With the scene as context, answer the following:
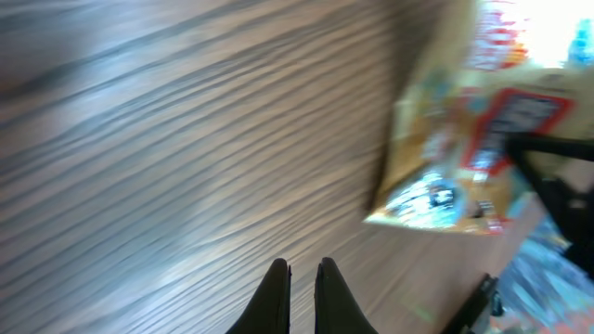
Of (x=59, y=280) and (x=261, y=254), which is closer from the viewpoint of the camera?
(x=59, y=280)

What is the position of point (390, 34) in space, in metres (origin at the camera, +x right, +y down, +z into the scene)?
(0.068, -0.099, 0.223)

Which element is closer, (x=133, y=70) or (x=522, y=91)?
(x=133, y=70)

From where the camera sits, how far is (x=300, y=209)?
209mm

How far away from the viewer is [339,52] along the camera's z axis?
196 millimetres

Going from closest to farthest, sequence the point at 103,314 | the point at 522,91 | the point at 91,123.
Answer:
the point at 91,123 → the point at 103,314 → the point at 522,91

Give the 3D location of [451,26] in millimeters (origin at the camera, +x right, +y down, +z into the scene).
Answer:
(103, -95, 201)

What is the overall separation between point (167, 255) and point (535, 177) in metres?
0.244

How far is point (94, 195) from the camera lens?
0.130 metres

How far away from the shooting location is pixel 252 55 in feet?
0.524

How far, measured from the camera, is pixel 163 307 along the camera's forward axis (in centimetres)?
16.3

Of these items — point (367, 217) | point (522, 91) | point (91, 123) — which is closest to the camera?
point (91, 123)

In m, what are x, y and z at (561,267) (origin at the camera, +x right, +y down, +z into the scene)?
(0.747, 0.284, 0.846)

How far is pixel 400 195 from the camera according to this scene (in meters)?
0.252

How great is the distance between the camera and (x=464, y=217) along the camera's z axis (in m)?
0.265

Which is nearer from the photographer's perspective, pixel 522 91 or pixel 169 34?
pixel 169 34

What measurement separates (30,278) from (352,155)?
0.193 meters

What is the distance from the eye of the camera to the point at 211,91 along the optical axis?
15.1 cm

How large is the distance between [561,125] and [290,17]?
18.7 cm

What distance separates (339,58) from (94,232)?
6.60 inches

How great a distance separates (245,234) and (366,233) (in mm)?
125

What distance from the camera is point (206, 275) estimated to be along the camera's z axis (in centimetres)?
17.5

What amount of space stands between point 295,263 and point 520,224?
0.590m
